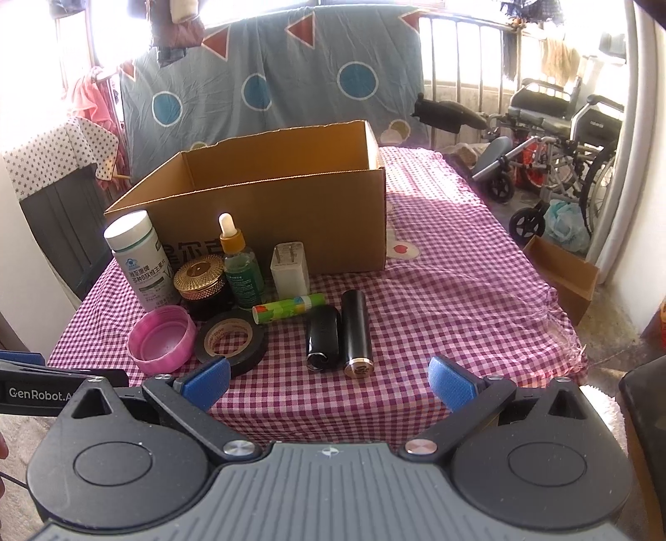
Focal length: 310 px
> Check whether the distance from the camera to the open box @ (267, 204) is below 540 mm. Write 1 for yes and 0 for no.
1
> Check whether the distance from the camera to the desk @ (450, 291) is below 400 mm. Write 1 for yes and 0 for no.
1
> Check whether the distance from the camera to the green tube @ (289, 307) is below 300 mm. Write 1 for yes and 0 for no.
1
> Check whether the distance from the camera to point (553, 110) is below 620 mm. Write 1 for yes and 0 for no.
0
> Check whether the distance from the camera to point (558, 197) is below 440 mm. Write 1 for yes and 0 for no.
0
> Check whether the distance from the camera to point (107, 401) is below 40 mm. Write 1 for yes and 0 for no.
0
